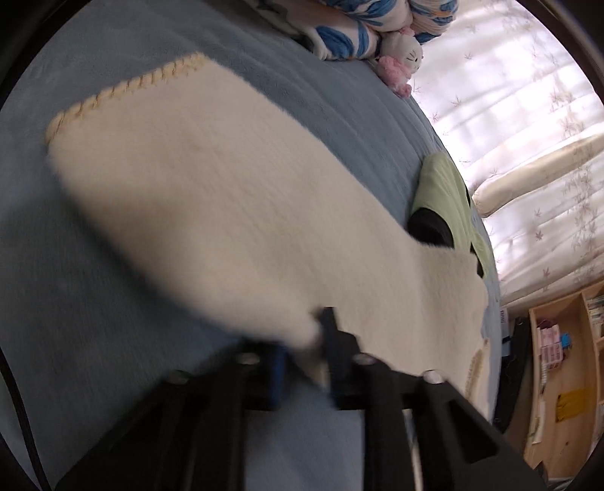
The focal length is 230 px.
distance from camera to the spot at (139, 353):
7 centimeters.
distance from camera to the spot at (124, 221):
7 centimeters.
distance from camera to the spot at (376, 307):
15 centimeters.
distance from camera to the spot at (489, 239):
102 centimeters.
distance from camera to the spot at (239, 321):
10 centimeters.
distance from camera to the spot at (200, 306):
9 centimeters.
